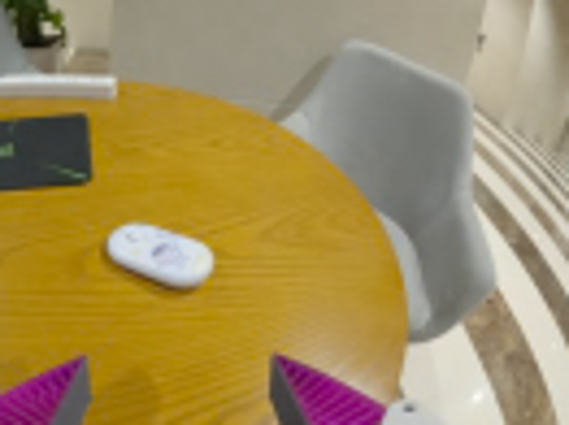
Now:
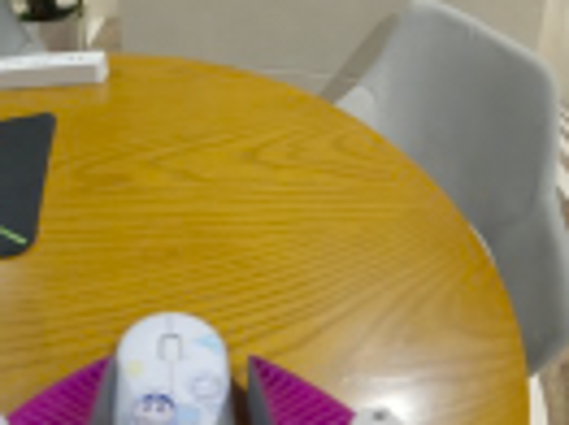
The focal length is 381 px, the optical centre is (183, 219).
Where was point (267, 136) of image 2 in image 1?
[223, 134]
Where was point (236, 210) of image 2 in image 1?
[206, 168]
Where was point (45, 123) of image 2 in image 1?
[81, 119]
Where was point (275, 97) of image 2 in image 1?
[229, 113]
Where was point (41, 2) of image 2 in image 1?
[29, 29]
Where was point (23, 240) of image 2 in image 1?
[85, 177]
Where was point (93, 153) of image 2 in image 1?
[118, 138]
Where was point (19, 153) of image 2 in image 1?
[69, 135]
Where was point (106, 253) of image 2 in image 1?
[136, 184]
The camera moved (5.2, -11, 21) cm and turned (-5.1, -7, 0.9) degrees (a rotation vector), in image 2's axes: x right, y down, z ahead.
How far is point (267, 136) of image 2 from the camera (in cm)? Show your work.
Match in image 1: (223, 134)
Lens distortion: small
With the camera's turn undone = (223, 134) rotated by (5.1, 7, -0.9) degrees = (271, 94)
Shift in y = 94 − 136 = -42 px
Pixels from centre = 94 − 219 = -125 px
Depth = (focal length × move down − pixels from centre × move ahead) ÷ shift = (381 × (-11) − (-125) × 21) ÷ (-42) = (-4191 − (-2625)) ÷ (-42) = -1566 ÷ (-42) = 37.3 cm
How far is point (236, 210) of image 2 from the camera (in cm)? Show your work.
Match in image 1: (206, 168)
Lens distortion: small
With the camera's turn undone = (206, 168) rotated by (5.1, 7, -0.9) degrees = (253, 131)
Shift in y = 131 − 210 = -79 px
Pixels from centre = 131 − 219 = -88 px
Depth = (focal length × move down − pixels from centre × move ahead) ÷ shift = (381 × (-11) − (-88) × 21) ÷ (-79) = (-4191 − (-1848)) ÷ (-79) = -2343 ÷ (-79) = 29.7 cm
